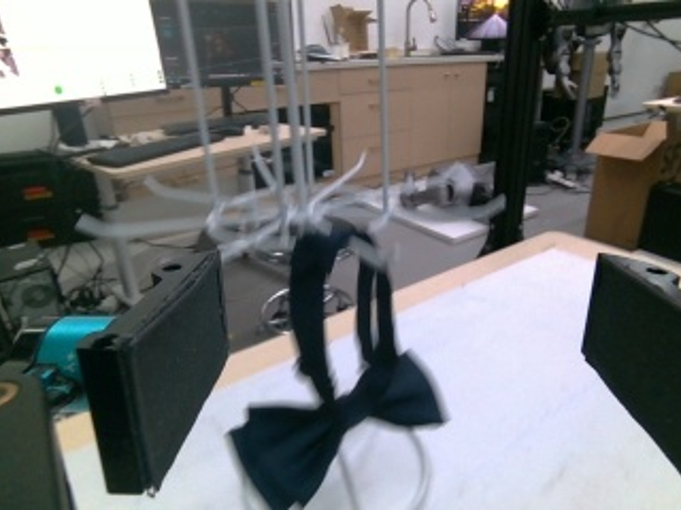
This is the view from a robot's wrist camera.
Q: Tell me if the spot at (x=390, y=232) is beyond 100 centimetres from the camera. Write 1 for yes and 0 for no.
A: 1
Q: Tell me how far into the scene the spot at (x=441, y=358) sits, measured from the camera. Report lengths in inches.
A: 17.9 inches.
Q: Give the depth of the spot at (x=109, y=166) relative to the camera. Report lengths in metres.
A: I'd estimate 1.302 metres.
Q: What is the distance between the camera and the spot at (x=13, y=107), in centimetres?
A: 134.2 centimetres, roughly.
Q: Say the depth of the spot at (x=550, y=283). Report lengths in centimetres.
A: Close to 58.1 centimetres.
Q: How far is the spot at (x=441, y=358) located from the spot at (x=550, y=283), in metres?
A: ~0.221 metres
